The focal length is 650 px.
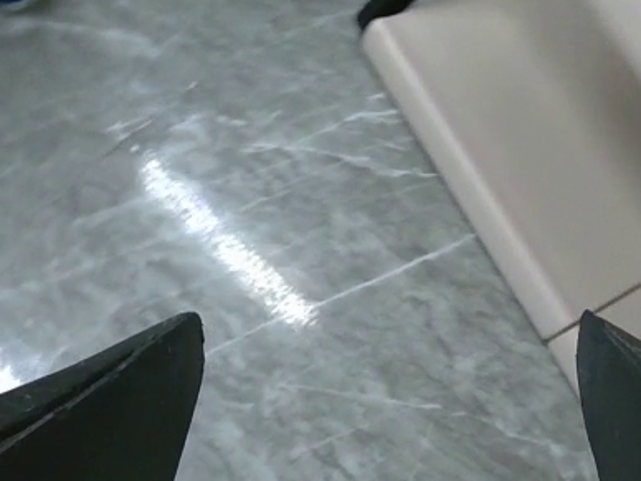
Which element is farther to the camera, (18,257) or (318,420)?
(18,257)

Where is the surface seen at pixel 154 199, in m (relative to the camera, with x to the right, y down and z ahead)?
(-0.100, -0.025, 0.415)

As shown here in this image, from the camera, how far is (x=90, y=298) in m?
0.395

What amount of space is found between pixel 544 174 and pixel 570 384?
12.8 cm

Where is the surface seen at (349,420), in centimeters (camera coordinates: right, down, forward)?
(1.7, 10.2, 36.7)

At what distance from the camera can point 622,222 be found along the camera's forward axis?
0.374m

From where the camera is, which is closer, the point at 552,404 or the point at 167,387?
the point at 167,387

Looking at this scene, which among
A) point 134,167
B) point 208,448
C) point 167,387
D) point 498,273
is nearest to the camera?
point 167,387

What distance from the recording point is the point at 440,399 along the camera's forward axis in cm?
36.9

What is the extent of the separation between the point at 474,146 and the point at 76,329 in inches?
10.09

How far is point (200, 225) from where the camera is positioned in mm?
408

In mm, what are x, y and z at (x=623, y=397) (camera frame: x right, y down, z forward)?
(53, 28, 108)

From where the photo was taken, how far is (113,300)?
15.55 inches

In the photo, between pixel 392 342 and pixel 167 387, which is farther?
pixel 392 342

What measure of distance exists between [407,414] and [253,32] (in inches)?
10.73

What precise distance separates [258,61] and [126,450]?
36.5cm

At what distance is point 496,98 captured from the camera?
403 mm

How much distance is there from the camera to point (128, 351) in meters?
0.122

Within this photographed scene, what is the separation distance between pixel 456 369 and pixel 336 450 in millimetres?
83

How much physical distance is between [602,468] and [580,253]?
26.8 centimetres

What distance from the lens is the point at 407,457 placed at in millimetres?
359

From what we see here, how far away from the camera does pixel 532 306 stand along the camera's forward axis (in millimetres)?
372

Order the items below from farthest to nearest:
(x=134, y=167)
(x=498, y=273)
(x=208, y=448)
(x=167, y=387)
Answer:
(x=134, y=167)
(x=498, y=273)
(x=208, y=448)
(x=167, y=387)
